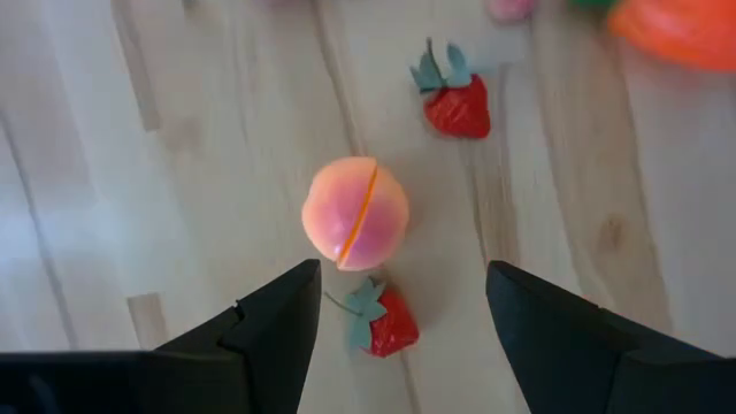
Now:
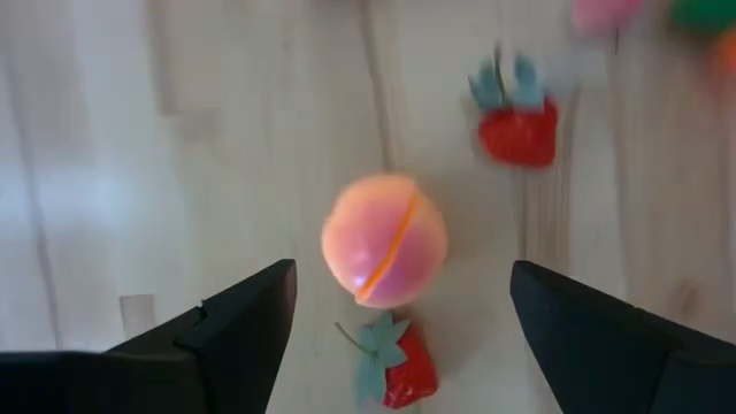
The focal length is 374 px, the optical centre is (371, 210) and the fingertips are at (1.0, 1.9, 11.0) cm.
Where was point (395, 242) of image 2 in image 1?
[362, 211]
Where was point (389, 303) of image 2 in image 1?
[365, 264]
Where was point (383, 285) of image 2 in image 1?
[357, 249]
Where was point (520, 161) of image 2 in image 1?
[461, 134]
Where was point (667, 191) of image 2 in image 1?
[587, 145]
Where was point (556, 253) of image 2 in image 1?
[503, 208]
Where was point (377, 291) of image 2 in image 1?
[353, 255]
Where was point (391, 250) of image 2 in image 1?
[360, 218]
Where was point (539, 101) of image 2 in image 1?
[468, 81]
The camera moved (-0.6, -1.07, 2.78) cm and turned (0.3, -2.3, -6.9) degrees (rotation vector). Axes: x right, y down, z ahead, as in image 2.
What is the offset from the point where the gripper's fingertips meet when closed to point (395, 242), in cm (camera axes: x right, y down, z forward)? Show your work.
Same point in image 1: (362, 211)
Lens distortion: small
Corrected for the turn = (362, 211) rotated by (-0.3, 2.3, 6.9) degrees = (377, 213)
Parallax in y = 213 − 242 = -29 px
Pixels from centre = 213 − 210 = 3 px
Depth = (focal length × move down − pixels from centre × move ahead) / parallax = (374 × (-1.07) − 3 × 2.78) / (-29) = (-400.18 − 8.34) / (-29) = -408.52 / (-29) = 14.1 cm
Right of the camera = (x − centre x) × depth / focal length = (395 − 371) × 14.1 / 374 = 0.9 cm
Down from the camera = (y − centre y) × depth / focal length = (242 − 210) × 14.1 / 374 = 1.2 cm
Offset = (right, down, depth) − fingertips = (0.9, 1.2, 14.1) − (1.0, 1.9, 11.0) = (-0.1, -0.7, 3.1) cm
Is that point where the fingertips would close? no
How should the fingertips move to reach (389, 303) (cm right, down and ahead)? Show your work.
Same point in image 1: (365, 264)
Lens distortion: small
Corrected for the turn = (365, 264) rotated by (-0.3, 2.3, 6.9) degrees = (373, 266)
Parallax in y = 266 − 303 = -37 px
Pixels from centre = 266 − 210 = 56 px
Depth = (focal length × move down − pixels from centre × move ahead) / parallax = (374 × (-1.07) − 56 × 2.78) / (-37) = (-400.18 − 155.68) / (-37) = -555.86 / (-37) = 15.0 cm
Right of the camera = (x − centre x) × depth / focal length = (389 − 371) × 15.0 / 374 = 0.7 cm
Down from the camera = (y − centre y) × depth / focal length = (303 − 210) × 15.0 / 374 = 3.7 cm
Offset = (right, down, depth) − fingertips = (0.7, 3.7, 15.0) − (1.0, 1.9, 11.0) = (-0.3, 1.8, 4.0) cm
Is that point where the fingertips would close? no
